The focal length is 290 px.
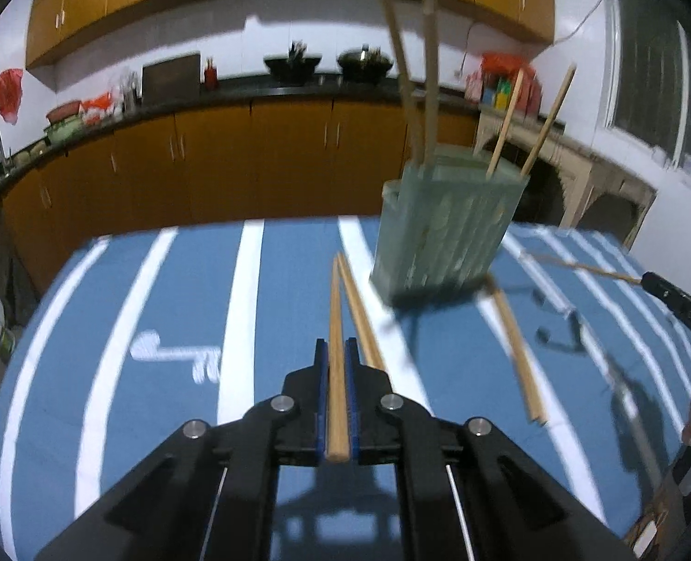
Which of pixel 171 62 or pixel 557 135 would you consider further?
pixel 171 62

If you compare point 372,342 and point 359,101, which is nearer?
point 372,342

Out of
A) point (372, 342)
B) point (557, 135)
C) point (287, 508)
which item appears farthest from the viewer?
point (557, 135)

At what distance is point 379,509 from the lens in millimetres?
137

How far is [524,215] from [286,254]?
130.6 centimetres

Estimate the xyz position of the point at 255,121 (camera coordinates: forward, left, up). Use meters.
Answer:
(1.107, 0.404, 0.726)

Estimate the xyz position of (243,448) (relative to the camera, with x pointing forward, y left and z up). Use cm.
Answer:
(5.3, 2.3, -3.8)

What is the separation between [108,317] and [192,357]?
128mm

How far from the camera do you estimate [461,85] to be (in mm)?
1568

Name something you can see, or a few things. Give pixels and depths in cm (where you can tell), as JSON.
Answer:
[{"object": "cloth", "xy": [175, 350], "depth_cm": 21.4}, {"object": "wooden chopstick", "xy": [335, 346]}, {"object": "pale green slotted holder", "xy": [444, 235], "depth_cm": 23.3}]

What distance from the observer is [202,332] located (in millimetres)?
234

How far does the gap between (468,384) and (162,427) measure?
248 mm

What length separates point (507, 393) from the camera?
0.675ft

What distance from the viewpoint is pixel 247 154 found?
120.4 cm

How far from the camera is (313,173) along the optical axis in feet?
4.392

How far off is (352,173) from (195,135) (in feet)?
2.663

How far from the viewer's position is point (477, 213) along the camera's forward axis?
226 mm

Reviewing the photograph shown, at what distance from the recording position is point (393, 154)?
133.6 centimetres
